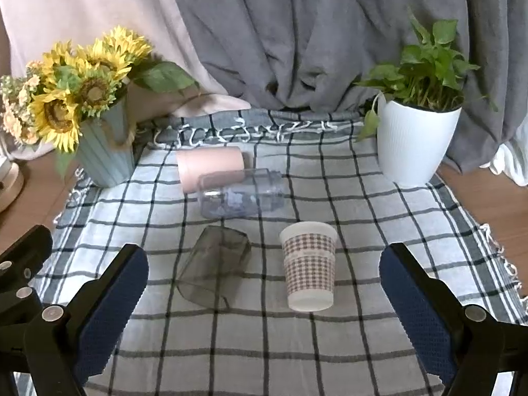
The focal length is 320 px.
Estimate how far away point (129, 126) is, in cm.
51.7
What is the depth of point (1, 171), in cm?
54.1
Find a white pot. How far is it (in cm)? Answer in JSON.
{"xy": [412, 137], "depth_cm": 43.3}
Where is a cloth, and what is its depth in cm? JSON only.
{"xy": [257, 388], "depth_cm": 27.1}
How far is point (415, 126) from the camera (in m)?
0.418
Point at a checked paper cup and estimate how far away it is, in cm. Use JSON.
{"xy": [308, 243], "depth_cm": 35.0}
